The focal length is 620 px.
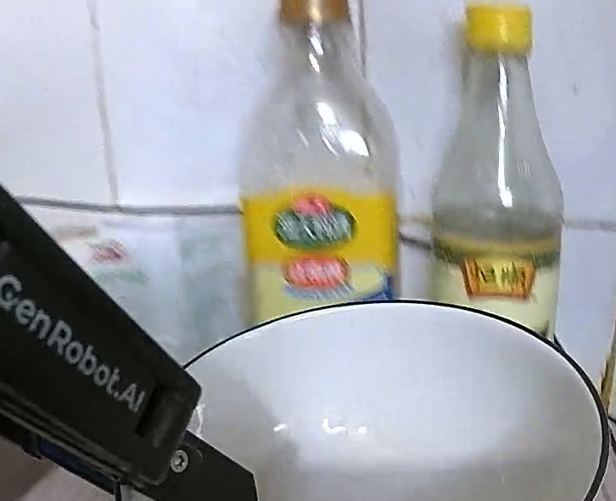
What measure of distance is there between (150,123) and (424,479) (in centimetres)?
27.4

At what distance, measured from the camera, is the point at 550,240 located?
0.283 meters

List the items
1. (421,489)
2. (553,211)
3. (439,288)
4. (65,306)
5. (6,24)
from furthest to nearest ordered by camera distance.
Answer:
1. (6,24)
2. (439,288)
3. (553,211)
4. (421,489)
5. (65,306)

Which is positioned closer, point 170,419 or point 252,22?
point 170,419

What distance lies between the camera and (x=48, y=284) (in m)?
0.081

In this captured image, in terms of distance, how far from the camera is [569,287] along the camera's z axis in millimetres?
350

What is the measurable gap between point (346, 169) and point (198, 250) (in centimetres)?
11.2

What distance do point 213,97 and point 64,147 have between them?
100mm

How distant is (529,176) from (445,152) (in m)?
0.062

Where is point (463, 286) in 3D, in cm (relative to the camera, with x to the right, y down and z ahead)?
(7.5, 1.6, 29.7)

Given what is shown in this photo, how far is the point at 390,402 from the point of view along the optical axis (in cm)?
17.1

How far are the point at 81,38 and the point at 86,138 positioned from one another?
0.063 meters

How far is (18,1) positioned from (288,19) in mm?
188

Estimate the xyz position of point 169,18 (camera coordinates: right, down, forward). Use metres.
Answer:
(-0.080, -0.137, 0.341)

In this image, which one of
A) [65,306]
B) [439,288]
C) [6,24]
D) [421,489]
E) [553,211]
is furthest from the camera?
[6,24]

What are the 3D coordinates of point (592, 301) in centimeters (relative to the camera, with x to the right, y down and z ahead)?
(17.0, 2.5, 35.0)

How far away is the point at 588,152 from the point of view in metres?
0.328

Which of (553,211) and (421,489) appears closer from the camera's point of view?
(421,489)

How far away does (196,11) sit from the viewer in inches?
13.32

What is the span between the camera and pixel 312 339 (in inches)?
6.94

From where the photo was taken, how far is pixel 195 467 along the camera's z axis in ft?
0.386

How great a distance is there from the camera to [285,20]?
291 mm

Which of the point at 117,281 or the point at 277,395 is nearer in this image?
the point at 277,395
